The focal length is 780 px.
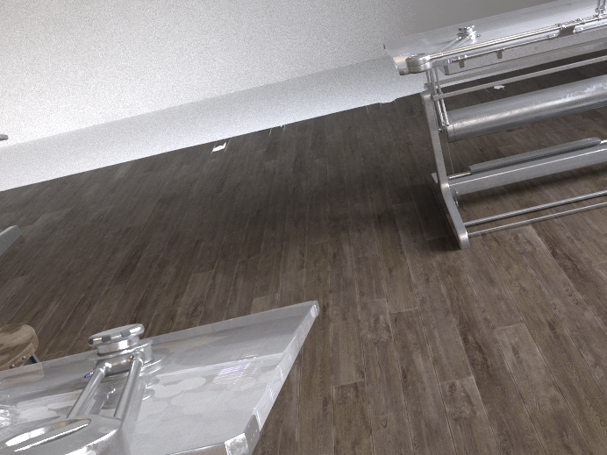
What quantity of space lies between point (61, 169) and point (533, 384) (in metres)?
5.22

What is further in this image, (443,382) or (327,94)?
(327,94)

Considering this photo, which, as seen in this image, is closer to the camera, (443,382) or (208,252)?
(443,382)

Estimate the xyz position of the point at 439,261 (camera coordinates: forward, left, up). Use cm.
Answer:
(313, -56, -14)

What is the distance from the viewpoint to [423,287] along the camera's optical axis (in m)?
2.95

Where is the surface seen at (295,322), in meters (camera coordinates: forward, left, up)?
(1.41, 0.01, -0.17)

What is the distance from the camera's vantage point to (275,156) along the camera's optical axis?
5307mm

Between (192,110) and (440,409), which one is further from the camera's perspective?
(192,110)

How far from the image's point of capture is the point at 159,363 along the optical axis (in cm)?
130

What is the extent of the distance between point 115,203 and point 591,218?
3175 millimetres

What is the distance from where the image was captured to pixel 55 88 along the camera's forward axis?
8.13 meters

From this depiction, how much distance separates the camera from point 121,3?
25.6 ft

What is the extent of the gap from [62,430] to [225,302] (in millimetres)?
2660

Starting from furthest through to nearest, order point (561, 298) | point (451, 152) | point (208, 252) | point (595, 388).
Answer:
point (451, 152)
point (208, 252)
point (561, 298)
point (595, 388)

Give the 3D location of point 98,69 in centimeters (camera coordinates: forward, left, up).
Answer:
(805, 207, 160)

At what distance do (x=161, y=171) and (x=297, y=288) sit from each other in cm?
274

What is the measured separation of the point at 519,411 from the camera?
2.12 m

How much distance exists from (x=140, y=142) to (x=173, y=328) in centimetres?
394

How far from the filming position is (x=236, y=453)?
0.76m

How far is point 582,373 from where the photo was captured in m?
2.20

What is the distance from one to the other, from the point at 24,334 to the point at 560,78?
14.2ft

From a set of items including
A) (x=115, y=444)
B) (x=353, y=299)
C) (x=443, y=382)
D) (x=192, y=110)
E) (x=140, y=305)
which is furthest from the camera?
(x=192, y=110)

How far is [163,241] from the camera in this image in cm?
423
